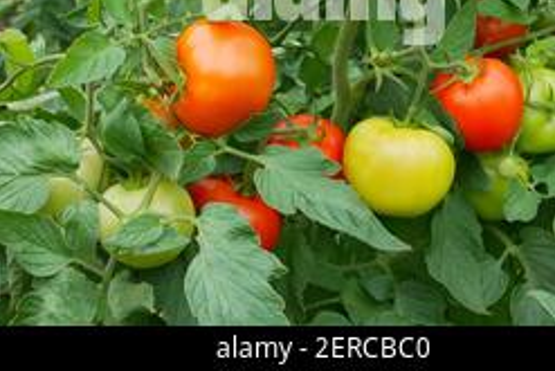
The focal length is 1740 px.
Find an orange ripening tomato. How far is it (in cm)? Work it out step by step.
Pixel: (223, 75)
Edge pixels: (210, 136), (234, 21)
Apparent size = √((234 − 210)² + (136 − 21)²) = 117 px
Real size ≈ 7.9 cm
Distance = focal length × real size / apparent size = 1740 × 7.9 / 117 = 117.5 cm
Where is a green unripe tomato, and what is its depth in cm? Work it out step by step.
Pixel: (158, 205)
Edge pixels: (99, 221), (194, 212)
Apparent size = √((194 − 99)² + (221 − 212)²) = 95 px
Real size ≈ 6.3 cm
Distance = focal length × real size / apparent size = 1740 × 6.3 / 95 = 115.4 cm
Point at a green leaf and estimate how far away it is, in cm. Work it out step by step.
Pixel: (320, 196)
Edge pixels: (261, 158), (405, 250)
Apparent size = √((405 − 261)² + (250 − 158)²) = 171 px
Real size ≈ 11.4 cm
Distance = focal length × real size / apparent size = 1740 × 11.4 / 171 = 116.0 cm
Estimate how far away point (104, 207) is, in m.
1.179
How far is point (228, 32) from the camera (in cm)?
118.4
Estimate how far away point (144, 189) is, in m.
1.174
